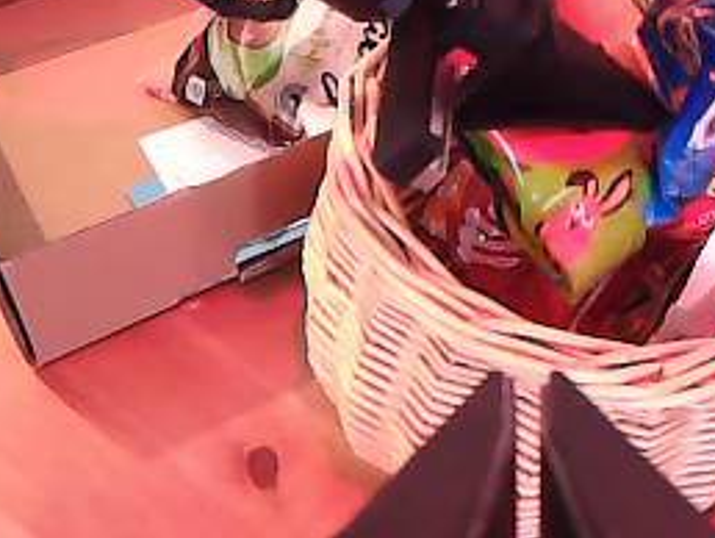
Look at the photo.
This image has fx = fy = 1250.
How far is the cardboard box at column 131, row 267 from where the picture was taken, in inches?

The cardboard box at column 131, row 267 sits about 18.1 inches away.

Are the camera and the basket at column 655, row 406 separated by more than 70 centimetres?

no

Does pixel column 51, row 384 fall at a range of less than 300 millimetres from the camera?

no

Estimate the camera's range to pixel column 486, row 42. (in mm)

Close to 311 millimetres.

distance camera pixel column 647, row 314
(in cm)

It's 40.8 centimetres away.

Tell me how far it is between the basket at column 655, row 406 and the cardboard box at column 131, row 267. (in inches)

Looks like 8.3 inches.

